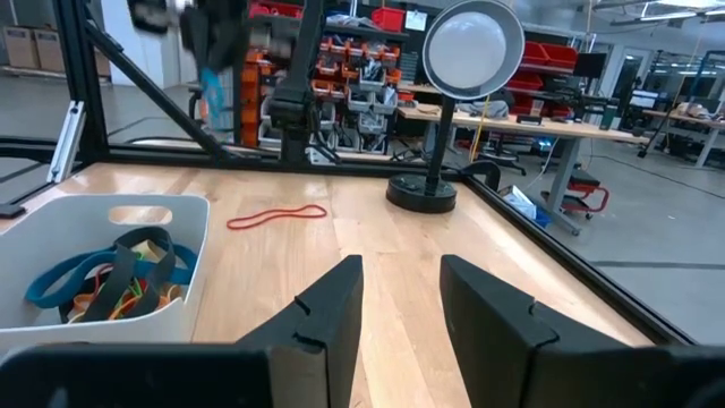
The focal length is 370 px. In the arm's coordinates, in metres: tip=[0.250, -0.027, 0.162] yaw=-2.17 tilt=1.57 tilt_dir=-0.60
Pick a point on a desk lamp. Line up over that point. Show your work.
Desk lamp: pixel (474, 39)
Where the gripper would land: below the picture
Gap right in the picture ≈ 0.114 m
Gap up in the picture ≈ 0.402 m
Picture right, in the arm's axes = (cos(yaw), sin(yaw)) = (cos(-2.17), sin(-2.17)) = (-0.564, -0.826)
Picture up, in the arm's axes = (-sin(yaw), cos(yaw)) = (0.826, -0.564)
Move = gap right × picture right + gap up × picture up = 0.114 × (-0.564, -0.826) + 0.402 × (0.826, -0.564) = (0.268, -0.321) m
New position = tip + move = (0.250, -0.027) + (0.268, -0.321) = (0.518, -0.348) m
Distance to move = √(0.268² + (-0.321)²) = 0.418 m
Lined up before moving (within 0.02 m)? 0.418 ≥ 0.02, so no
